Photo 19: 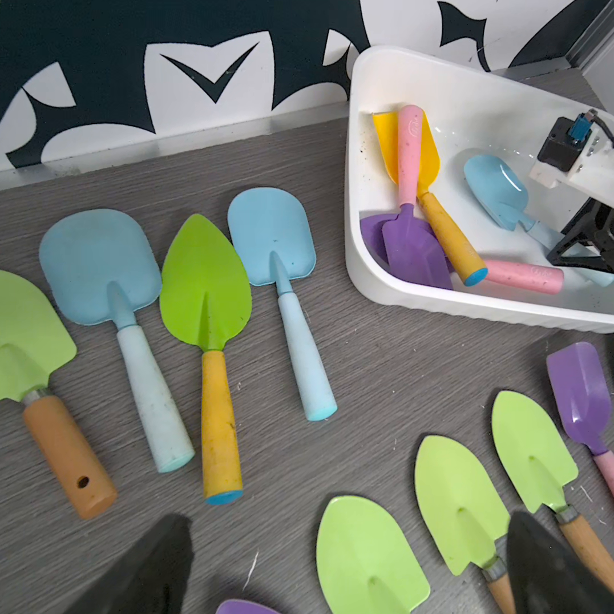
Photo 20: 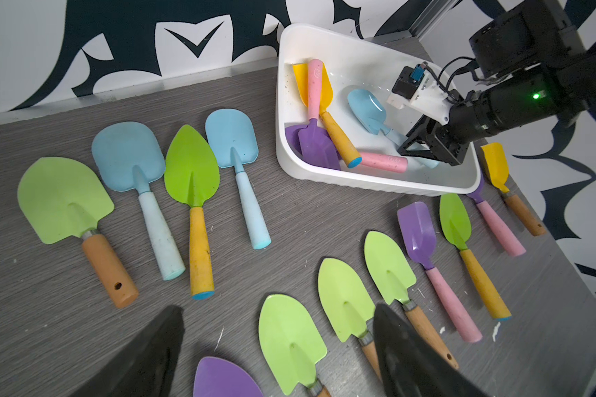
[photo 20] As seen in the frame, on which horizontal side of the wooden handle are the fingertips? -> right
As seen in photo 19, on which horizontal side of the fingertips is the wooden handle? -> left
